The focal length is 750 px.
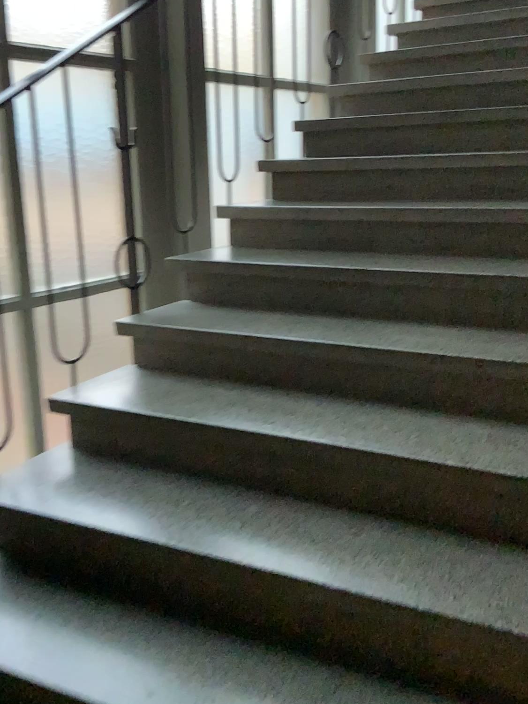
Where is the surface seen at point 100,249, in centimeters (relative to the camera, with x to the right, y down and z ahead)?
(-65, -41, 298)

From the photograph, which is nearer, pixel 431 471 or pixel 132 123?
pixel 431 471

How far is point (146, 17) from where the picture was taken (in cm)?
268

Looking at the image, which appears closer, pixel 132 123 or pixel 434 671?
pixel 434 671

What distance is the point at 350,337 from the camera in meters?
2.05

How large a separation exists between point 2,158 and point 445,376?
64.2 inches

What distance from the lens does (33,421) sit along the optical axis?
6.89ft

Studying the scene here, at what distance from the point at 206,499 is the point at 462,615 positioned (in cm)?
69

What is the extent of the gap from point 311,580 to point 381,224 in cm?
142

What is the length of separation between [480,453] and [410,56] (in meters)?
2.41

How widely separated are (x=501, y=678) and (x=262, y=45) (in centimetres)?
267

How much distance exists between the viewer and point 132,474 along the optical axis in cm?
197

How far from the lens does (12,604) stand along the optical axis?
1692 millimetres

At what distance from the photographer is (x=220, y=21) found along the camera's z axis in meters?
3.33

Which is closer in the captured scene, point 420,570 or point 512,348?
point 420,570

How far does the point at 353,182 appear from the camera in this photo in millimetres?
2841

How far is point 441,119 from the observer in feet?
9.62

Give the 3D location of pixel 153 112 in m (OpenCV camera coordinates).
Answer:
(-0.41, -0.88, 2.73)

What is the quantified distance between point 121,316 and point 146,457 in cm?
97

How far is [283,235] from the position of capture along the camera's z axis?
108 inches

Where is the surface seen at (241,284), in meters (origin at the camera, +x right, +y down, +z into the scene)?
(-0.08, -0.22, 2.49)

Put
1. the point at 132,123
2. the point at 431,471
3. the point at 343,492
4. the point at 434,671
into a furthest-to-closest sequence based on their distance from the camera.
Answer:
1. the point at 132,123
2. the point at 343,492
3. the point at 431,471
4. the point at 434,671

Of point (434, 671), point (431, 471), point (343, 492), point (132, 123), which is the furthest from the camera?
point (132, 123)
